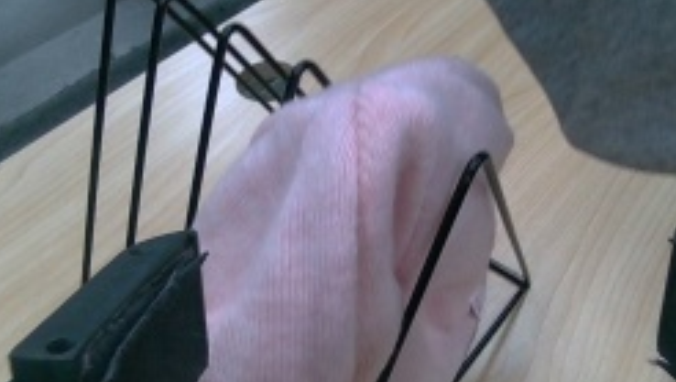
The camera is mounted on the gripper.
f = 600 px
Find the depth of the soft pink knitted beanie @ (336,311). In centimetres, please. Roughly is fine.
The soft pink knitted beanie @ (336,311) sits about 14 cm away.

Where along the depth axis is the surface at (419,243), counting from the camera in centimetres? Roughly is fine.
I'd say 16 cm.

The surface at (144,267) and the surface at (259,185): how much farther off is the second one in centimetres? Roughly is fine.
Looks like 8 cm.

Given 5 cm, is the surface at (78,350) nearer the camera than that?
no

camera distance: the surface at (45,50) less than the surface at (570,311)?
no

